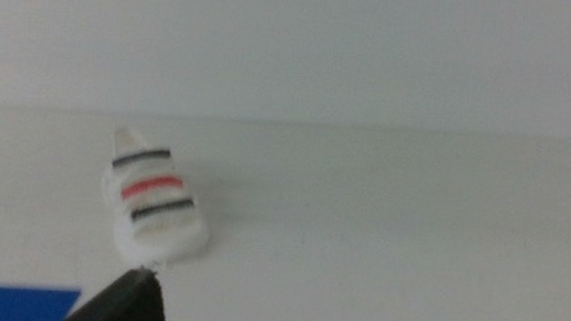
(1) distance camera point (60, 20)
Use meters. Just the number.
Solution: 0.642
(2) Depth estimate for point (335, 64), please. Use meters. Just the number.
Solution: 0.625
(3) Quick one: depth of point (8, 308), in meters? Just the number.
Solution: 0.410
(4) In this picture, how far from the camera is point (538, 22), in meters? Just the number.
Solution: 0.585
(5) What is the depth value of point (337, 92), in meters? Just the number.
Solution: 0.637
